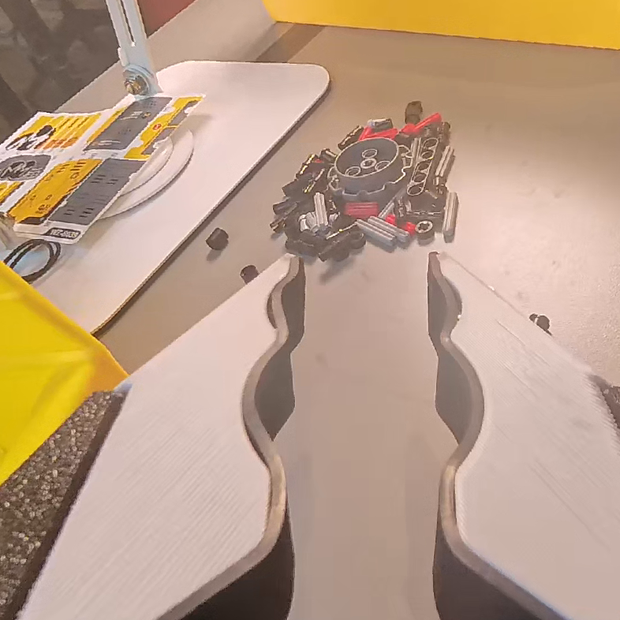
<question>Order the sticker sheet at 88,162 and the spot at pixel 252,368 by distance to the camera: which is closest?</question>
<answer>The spot at pixel 252,368.</answer>
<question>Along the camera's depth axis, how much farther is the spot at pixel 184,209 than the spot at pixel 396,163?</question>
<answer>About 6 cm.</answer>
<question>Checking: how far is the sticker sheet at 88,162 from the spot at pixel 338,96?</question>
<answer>About 15 cm.</answer>
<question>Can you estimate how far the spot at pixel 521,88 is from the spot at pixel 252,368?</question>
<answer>About 26 cm.</answer>
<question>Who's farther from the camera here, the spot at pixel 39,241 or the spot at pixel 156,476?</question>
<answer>The spot at pixel 39,241.</answer>
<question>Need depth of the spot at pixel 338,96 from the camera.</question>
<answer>About 36 cm.</answer>
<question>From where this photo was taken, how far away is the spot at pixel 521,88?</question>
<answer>About 30 cm.</answer>
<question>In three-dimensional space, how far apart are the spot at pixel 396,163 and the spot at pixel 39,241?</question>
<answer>About 19 cm.</answer>
